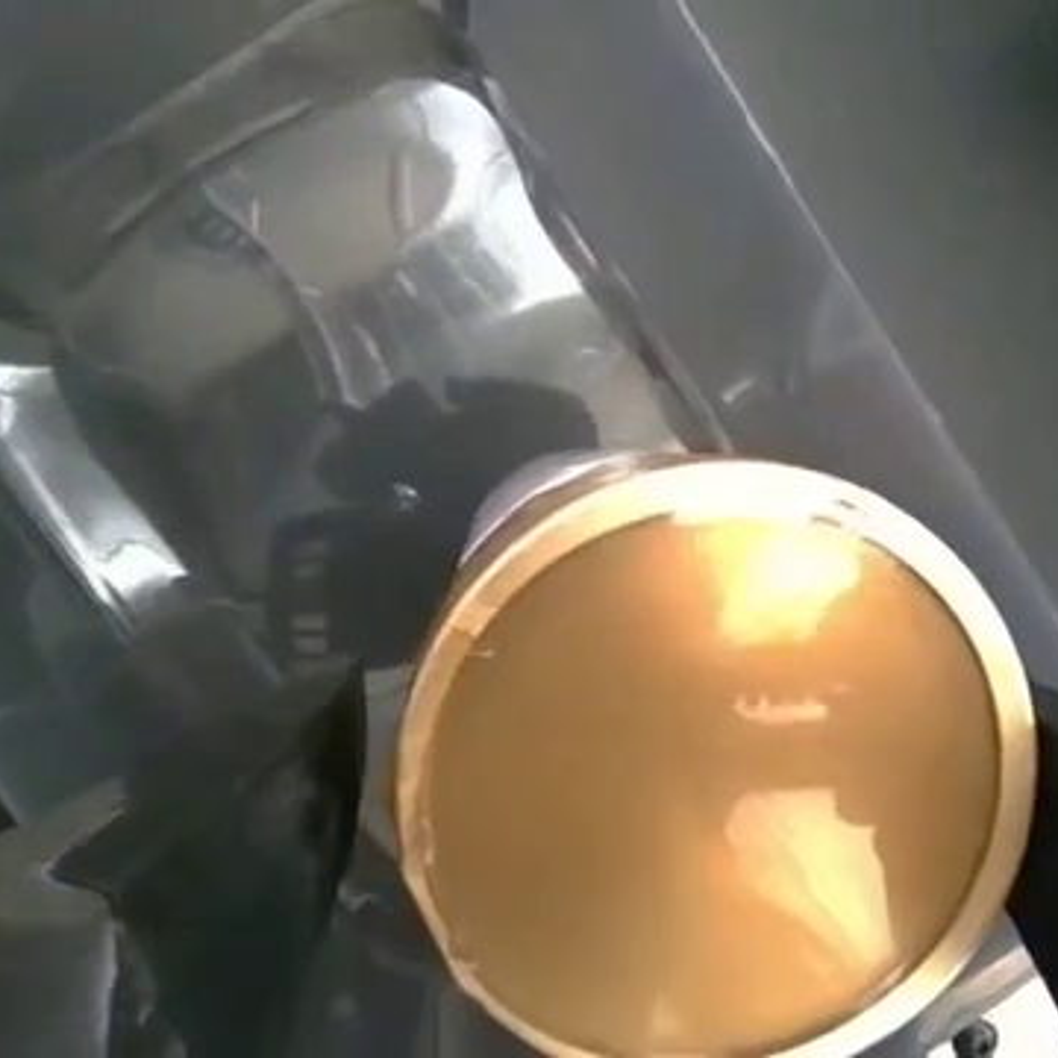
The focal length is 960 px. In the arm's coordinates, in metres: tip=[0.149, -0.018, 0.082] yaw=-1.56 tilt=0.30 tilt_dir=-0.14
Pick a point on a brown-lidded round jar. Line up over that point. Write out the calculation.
Brown-lidded round jar: at (712, 753)
Spot straight below the gripper: (655, 700)
Offset right in the picture: about 0.002 m
Offset up in the picture: about 0.001 m
Picture right, in the arm's axes = (cos(yaw), sin(yaw)) = (cos(-1.56), sin(-1.56)) = (0.011, -1.000)
Picture up, in the arm's axes = (-sin(yaw), cos(yaw)) = (1.000, 0.011)
Move = offset right * picture right + offset up * picture up = 0.002 * (0.011, -1.000) + 0.001 * (1.000, 0.011) = (0.001, -0.002) m
Target = tip + move = (0.149, -0.018) + (0.001, -0.002) = (0.150, -0.020) m
Distance to move = sqrt(0.001^2 + (-0.002)^2) = 0.002 m
Already lined up (within 0.02 m)? 0.002 < 0.02, so yes
